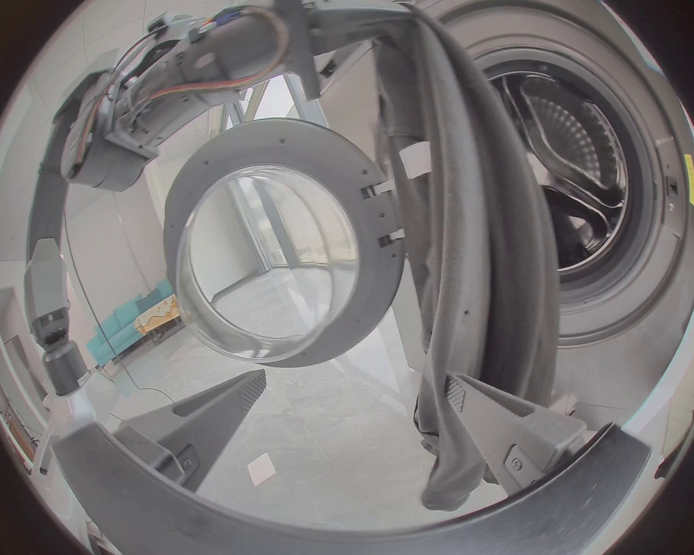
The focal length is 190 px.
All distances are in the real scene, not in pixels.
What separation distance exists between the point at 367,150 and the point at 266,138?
0.525ft

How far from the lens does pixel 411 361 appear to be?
1.552ft

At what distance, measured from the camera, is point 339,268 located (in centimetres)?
29.0

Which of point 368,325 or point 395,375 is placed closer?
point 368,325

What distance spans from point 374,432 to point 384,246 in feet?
1.444

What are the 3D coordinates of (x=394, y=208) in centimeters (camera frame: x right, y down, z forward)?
(6.9, -10.2, 26.2)

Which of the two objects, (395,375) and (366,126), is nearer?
(366,126)

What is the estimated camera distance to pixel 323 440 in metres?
0.395

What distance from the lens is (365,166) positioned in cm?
24.0

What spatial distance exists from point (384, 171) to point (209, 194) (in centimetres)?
28.3

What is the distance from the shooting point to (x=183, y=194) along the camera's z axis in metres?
0.232

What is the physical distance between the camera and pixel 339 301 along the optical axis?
1.017ft

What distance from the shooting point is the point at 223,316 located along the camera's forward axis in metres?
0.306

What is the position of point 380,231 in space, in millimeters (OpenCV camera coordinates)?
(48, -68, 268)

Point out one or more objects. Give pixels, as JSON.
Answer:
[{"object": "open door", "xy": [283, 246]}]

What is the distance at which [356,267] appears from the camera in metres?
0.289

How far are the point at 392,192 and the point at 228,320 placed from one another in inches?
14.08

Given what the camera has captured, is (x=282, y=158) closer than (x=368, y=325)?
Yes
